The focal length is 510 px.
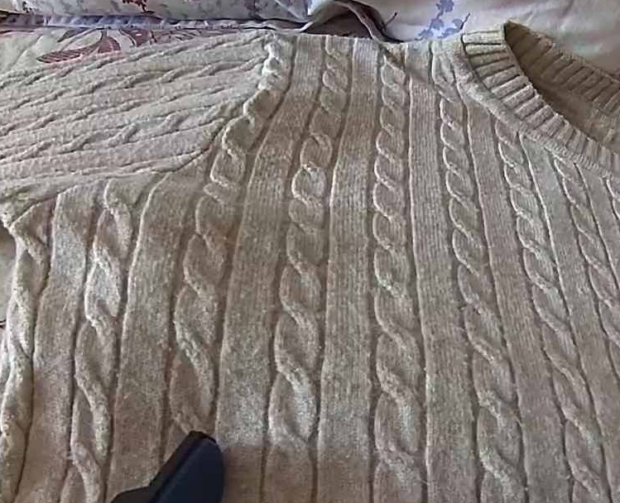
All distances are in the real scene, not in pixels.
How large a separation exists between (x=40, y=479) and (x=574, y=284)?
7.08 inches

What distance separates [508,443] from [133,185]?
0.448 ft

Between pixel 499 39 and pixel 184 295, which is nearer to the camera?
pixel 184 295

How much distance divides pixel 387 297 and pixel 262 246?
41 millimetres

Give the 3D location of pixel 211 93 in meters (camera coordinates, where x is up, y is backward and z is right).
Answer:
(0.070, -0.218, -0.046)

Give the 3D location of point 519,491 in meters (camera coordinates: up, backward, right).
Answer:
(-0.061, -0.110, 0.051)

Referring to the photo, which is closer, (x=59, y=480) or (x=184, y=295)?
(x=59, y=480)

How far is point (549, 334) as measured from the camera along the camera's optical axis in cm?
14.8

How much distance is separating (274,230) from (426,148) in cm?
8.6

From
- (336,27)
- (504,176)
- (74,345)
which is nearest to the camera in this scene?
(74,345)

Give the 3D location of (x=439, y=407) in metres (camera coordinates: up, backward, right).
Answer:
(-0.041, -0.125, 0.033)

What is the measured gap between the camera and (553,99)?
9.97 inches

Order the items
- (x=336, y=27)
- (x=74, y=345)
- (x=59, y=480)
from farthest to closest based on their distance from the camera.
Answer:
(x=336, y=27) → (x=74, y=345) → (x=59, y=480)

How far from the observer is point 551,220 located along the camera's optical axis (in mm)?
188

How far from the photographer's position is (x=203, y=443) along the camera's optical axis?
0.334 feet

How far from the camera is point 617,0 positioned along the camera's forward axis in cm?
20.5

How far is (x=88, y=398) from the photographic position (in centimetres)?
11.7

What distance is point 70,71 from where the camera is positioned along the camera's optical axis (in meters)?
0.231

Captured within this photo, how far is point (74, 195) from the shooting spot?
0.498 ft

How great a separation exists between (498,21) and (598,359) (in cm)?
18.0

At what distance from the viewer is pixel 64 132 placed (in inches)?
7.72

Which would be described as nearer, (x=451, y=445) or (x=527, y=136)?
(x=451, y=445)

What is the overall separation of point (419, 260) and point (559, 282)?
0.175 feet
